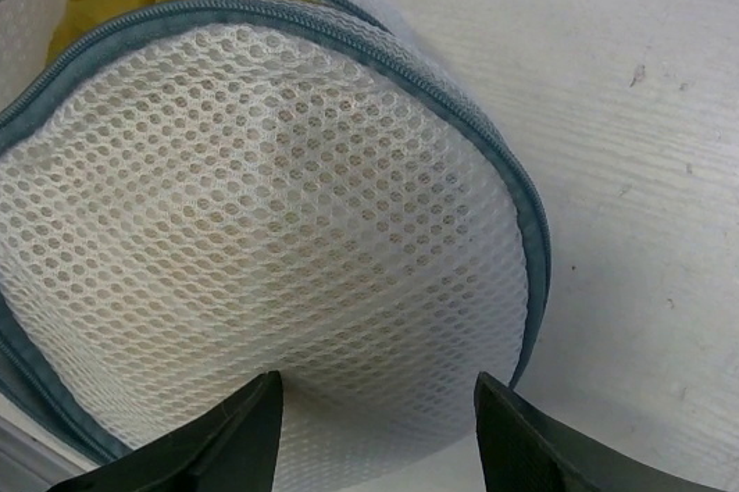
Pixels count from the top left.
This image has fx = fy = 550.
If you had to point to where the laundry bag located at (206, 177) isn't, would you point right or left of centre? Right.
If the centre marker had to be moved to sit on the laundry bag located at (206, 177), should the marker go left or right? Left.
